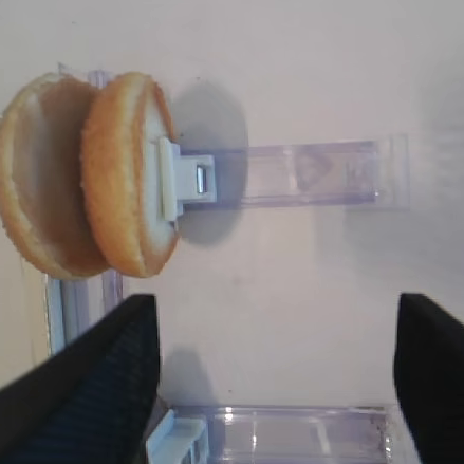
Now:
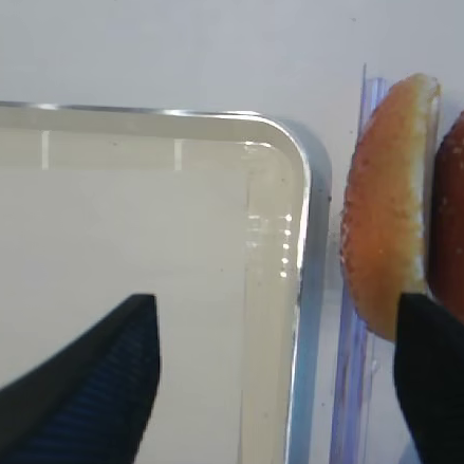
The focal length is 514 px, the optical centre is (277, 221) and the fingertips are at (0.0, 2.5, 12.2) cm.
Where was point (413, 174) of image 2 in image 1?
[6, 153]
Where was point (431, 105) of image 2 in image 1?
[28, 100]
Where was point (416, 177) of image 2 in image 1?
[8, 154]
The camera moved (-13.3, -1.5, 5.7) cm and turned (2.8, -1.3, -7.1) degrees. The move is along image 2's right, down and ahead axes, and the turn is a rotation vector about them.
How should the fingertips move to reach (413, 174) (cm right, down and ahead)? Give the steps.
Match in image 1: (6, 153)
Lens distortion: small
Corrected for the turn = (6, 153) rotated by (-2.8, 1.3, 7.1) degrees = (31, 147)
Disparity in x = 31 − 413 = -382 px
Pixels from centre = 31 − 277 = -246 px
Depth = (focal length × move right − pixels from centre × move ahead) / disparity = (514 × (-13.3) − (-246) × 5.7) / (-382) = (-6836.2 − (-1402.2)) / (-382) = -5434 / (-382) = 14.2 cm
Right of the camera = (x − centre x) × depth / focal length = (413 − 277) × 14.2 / 514 = 3.8 cm
Down from the camera = (y − centre y) × depth / focal length = (174 − 221) × 14.2 / 514 = -1.3 cm
Offset = (right, down, depth) − fingertips = (3.8, -1.3, 14.2) − (0.0, 2.5, 12.2) = (3.8, -3.8, 2.0) cm
Would closing now pinch that exact spot? no
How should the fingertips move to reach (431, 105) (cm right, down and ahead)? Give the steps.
Match in image 1: (28, 100)
Lens distortion: small
Corrected for the turn = (28, 100) rotated by (-2.8, 1.3, 7.1) degrees = (60, 99)
Disparity in x = 60 − 431 = -371 px
Pixels from centre = 60 − 277 = -217 px
Depth = (focal length × move right − pixels from centre × move ahead) / disparity = (514 × (-13.3) − (-217) × 5.7) / (-371) = (-6836.2 − (-1236.9)) / (-371) = -5599.3 / (-371) = 15.1 cm
Right of the camera = (x − centre x) × depth / focal length = (431 − 277) × 15.1 / 514 = 4.5 cm
Down from the camera = (y − centre y) × depth / focal length = (105 − 221) × 15.1 / 514 = -3.4 cm
Offset = (right, down, depth) − fingertips = (4.5, -3.4, 15.1) − (0.0, 2.5, 12.2) = (4.5, -5.9, 2.9) cm
Would closing now pinch that exact spot? no
